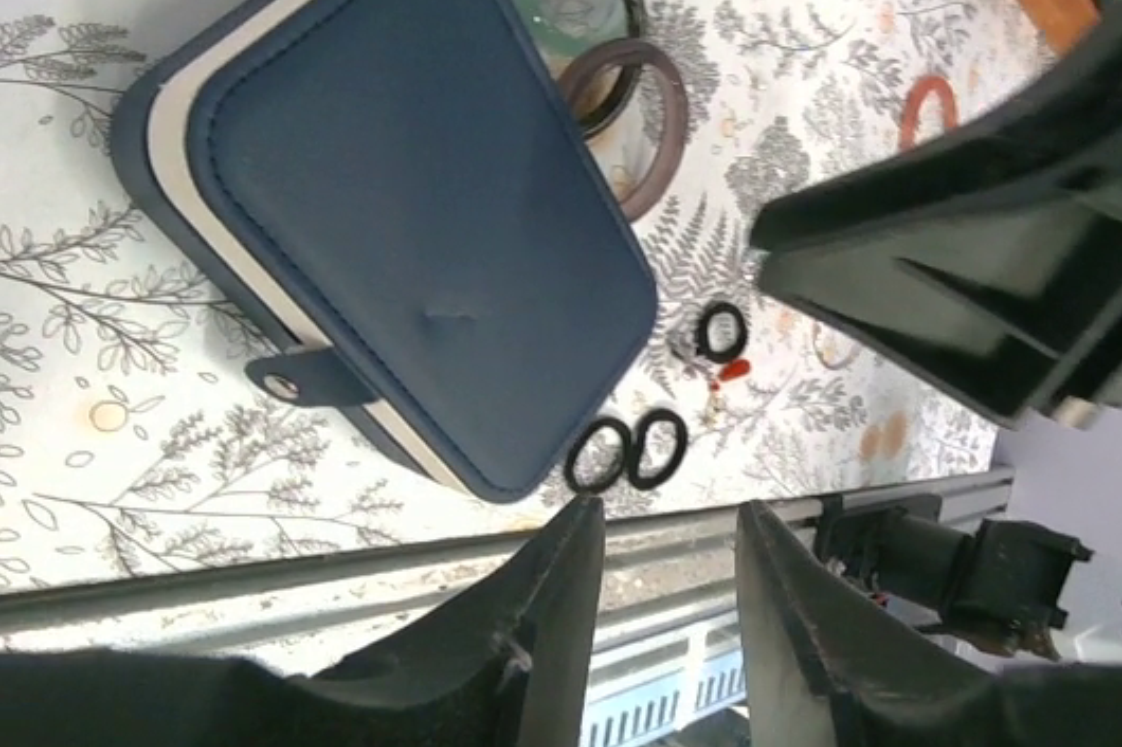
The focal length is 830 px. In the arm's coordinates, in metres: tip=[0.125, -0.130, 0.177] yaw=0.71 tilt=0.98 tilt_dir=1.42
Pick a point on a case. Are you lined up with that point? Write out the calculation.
Case: at (360, 153)
Where the gripper would land, going straight down: (296, 376)
Gap right in the image ≈ 0.014 m
Gap up in the image ≈ 0.062 m
Image right, in the arm's axes = (cos(yaw), sin(yaw)) = (cos(0.71), sin(0.71)) = (0.758, 0.652)
Image up, in the arm's axes = (-sin(yaw), cos(yaw)) = (-0.652, 0.758)
Move = gap right × image right + gap up × image up = 0.014 × (0.758, 0.652) + 0.062 × (-0.652, 0.758) = (-0.030, 0.056) m
Target = tip + move = (0.125, -0.130) + (-0.030, 0.056) = (0.095, -0.074) m
Distance to move = √((-0.030)² + 0.056²) = 0.064 m
Lined up (within 0.02 m)? 0.064 ≥ 0.02, so no
